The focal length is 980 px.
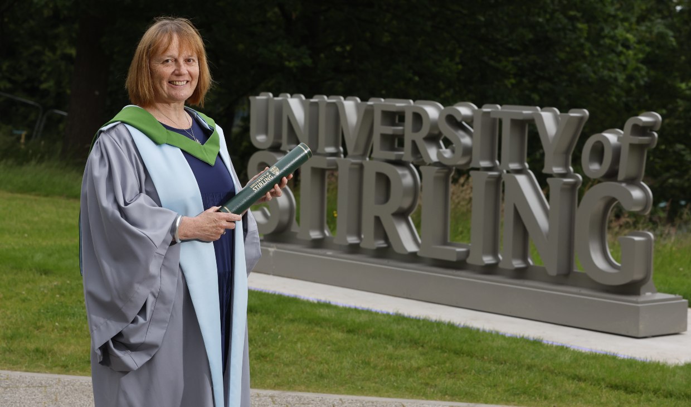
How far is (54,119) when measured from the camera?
26875 mm

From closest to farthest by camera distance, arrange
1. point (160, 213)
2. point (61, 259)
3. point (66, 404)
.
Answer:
point (160, 213) → point (66, 404) → point (61, 259)

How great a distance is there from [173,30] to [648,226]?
45.7ft

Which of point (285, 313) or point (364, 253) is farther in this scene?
point (364, 253)

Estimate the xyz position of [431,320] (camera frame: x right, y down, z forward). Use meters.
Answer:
(0.67, 0.92, 7.74)

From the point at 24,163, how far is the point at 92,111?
2716 mm

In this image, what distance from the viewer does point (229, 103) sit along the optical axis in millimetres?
22062

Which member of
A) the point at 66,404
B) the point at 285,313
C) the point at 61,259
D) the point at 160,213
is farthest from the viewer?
the point at 61,259

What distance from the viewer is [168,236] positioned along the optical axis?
10.7 feet

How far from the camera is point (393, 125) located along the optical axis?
30.9ft

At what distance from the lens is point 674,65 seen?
89.8 feet

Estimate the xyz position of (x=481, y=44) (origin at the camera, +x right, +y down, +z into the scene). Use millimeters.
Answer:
(2972, -3471, 21453)

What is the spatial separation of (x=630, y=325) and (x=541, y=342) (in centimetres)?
90

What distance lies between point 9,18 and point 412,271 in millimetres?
17549

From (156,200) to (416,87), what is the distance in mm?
17814

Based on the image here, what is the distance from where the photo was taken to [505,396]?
584 cm

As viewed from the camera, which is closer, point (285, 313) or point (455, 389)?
point (455, 389)

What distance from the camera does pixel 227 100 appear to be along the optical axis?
2219 cm

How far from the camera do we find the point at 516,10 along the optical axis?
20.3 m

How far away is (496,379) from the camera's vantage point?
6.13 meters

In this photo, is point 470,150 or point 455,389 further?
point 470,150

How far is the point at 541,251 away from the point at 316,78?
13083mm

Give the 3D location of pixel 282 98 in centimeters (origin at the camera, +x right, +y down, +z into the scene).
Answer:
(-66, -110, 1034)
